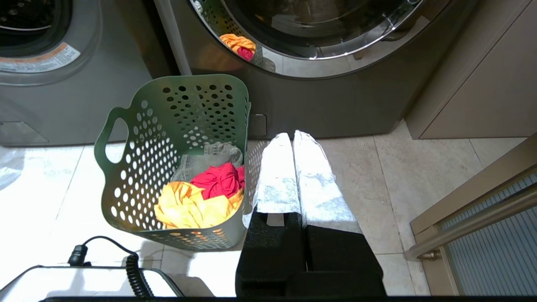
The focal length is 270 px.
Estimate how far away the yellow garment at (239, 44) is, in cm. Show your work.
Real size ≈ 7.6 cm
Opposite edges: (221, 39), (255, 49)
Size in the image = √((255 - 221)² + (49 - 39)²) = 35 px
Depth = focal length · real size / size in the image = 270 · 7.6 / 35 = 58.6 cm
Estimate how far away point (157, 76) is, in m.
0.726
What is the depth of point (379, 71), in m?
0.687
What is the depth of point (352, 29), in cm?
60.7
